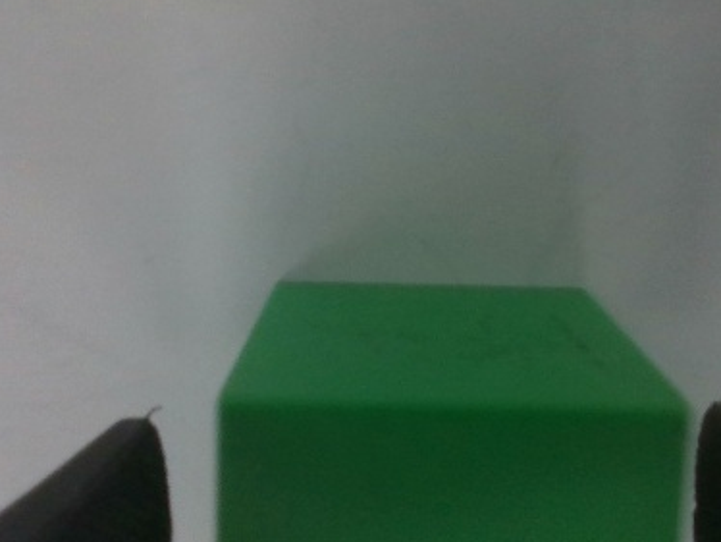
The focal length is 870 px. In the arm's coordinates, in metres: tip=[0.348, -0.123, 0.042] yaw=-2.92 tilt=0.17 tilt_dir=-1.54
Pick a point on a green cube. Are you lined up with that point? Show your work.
Green cube: pixel (453, 419)
Where the gripper would land: (437, 468)
Error right in the image ~ 0.001 m
Error up in the image ~ 0.015 m
Image right, in the arm's axes = (cos(yaw), sin(yaw)) = (cos(-2.92), sin(-2.92)) = (-0.976, -0.220)
Image up, in the arm's axes = (-sin(yaw), cos(yaw)) = (0.220, -0.976)
Move = error right * image right + error up * image up = 0.001 * (-0.976, -0.220) + 0.015 * (0.220, -0.976) = (0.002, -0.015) m
New position = tip + move = (0.348, -0.123) + (0.002, -0.015) = (0.350, -0.138) m
Distance to move = sqrt(0.002**2 + (-0.015)**2) = 0.015 m
Lined up (within 0.02 m)? 0.015 < 0.02, so yes
